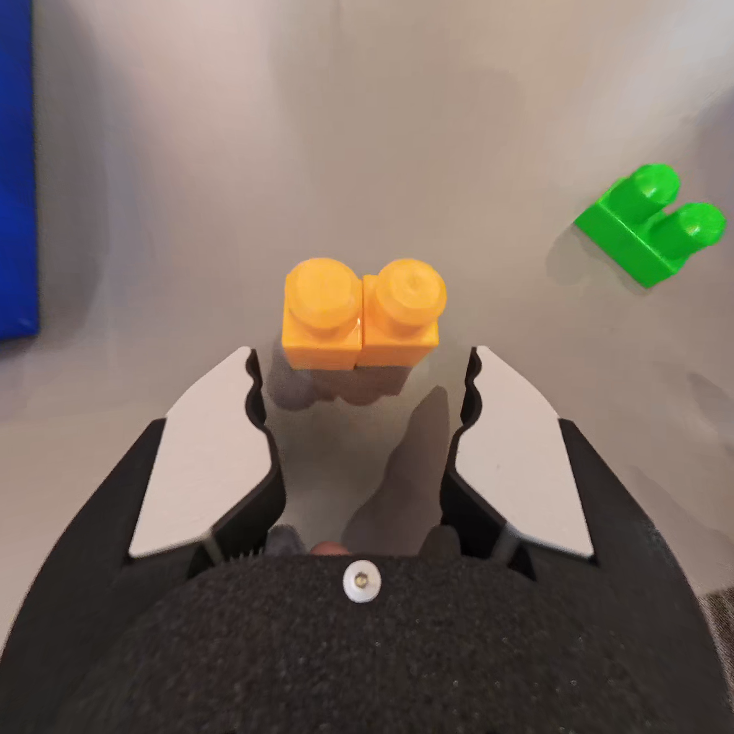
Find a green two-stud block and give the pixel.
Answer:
[651,230]

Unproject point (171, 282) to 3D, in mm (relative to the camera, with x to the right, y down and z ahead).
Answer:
(-99, -43, 156)

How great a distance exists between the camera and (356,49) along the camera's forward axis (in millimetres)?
211

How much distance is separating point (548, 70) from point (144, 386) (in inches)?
13.77

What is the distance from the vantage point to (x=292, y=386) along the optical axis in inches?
6.02

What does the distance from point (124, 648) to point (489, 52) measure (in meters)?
0.35

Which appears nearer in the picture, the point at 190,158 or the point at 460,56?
the point at 190,158

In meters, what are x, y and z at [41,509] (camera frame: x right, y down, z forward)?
(-0.134, 0.058, 0.126)

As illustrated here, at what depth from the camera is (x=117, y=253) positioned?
0.15m

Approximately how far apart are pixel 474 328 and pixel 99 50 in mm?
273

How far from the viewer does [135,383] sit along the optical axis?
14.3cm

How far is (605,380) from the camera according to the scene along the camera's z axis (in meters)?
0.18

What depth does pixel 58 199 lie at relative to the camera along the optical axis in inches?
6.18

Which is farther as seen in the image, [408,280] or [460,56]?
[460,56]

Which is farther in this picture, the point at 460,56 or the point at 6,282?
the point at 460,56

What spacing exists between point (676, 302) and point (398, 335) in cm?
20.7

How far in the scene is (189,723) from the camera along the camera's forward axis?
0.120 ft

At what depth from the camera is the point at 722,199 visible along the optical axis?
230mm
